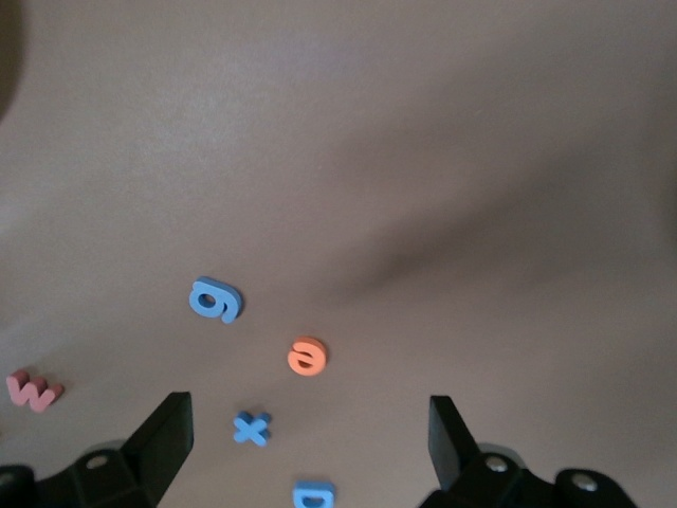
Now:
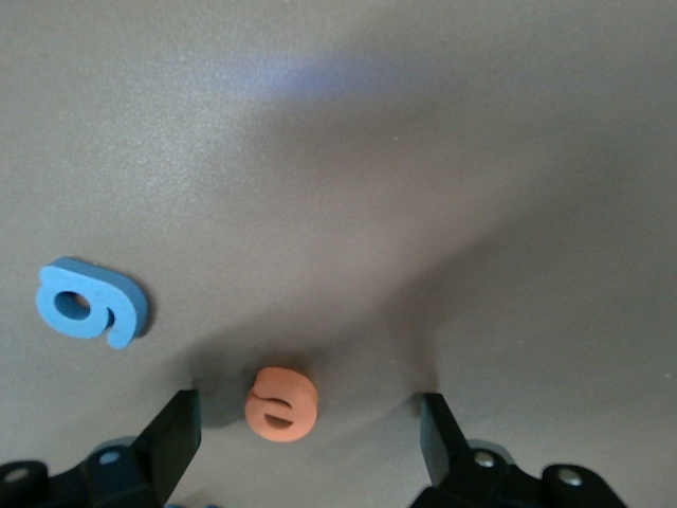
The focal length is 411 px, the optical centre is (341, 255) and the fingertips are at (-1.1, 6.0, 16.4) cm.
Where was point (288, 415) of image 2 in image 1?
[310, 361]
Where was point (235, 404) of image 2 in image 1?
[282, 354]
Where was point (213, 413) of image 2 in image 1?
[271, 358]
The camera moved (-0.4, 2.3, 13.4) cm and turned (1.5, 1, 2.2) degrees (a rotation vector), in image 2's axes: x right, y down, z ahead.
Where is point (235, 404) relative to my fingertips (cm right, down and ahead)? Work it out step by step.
Same point in image 1: (282, 354)
Lens distortion: small
With the camera's turn undone = (282, 354) rotated by (-1.5, -1, -2.2) degrees = (278, 368)
Parallax in x = 278 - 235 = 43 px
Pixels from centre = 278 - 341 = -63 px
Depth = (focal length * move right - pixels from centre * move ahead) / parallax = (411 * (-0.4) - (-63) * 13.4) / 43 = (-164.4 - (-844.2)) / 43 = 679.8 / 43 = 15.8 cm
Right of the camera = (x - centre x) * depth / focal length = (235 - 341) * 15.8 / 411 = -4.1 cm
Down from the camera = (y - centre y) * depth / focal length = (404 - 255) * 15.8 / 411 = 5.7 cm
From the fingertips = (right, down, depth) - fingertips = (-4.1, 5.7, 15.8) - (-1.1, 6.0, 16.4) = (-3.0, -0.3, -0.6) cm
Between the fingers? maybe
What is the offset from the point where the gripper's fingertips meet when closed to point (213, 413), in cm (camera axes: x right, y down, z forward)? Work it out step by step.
Same point in image 1: (271, 358)
Lens distortion: small
With the camera's turn undone = (271, 358) rotated by (-1.5, -1, -2.2) degrees = (267, 373)
Parallax in x = 267 - 213 = 54 px
Pixels from centre = 267 - 341 = -74 px
Depth = (focal length * move right - pixels from centre * move ahead) / parallax = (411 * (-0.4) - (-74) * 13.4) / 54 = (-164.4 - (-991.6)) / 54 = 827.2 / 54 = 15.3 cm
Right of the camera = (x - centre x) * depth / focal length = (213 - 341) * 15.3 / 411 = -4.8 cm
Down from the camera = (y - centre y) * depth / focal length = (413 - 255) * 15.3 / 411 = 5.9 cm
From the fingertips = (right, down, depth) - fingertips = (-4.8, 5.9, 15.3) - (-1.1, 6.0, 16.4) = (-3.7, -0.1, -1.1) cm
Between the fingers? maybe
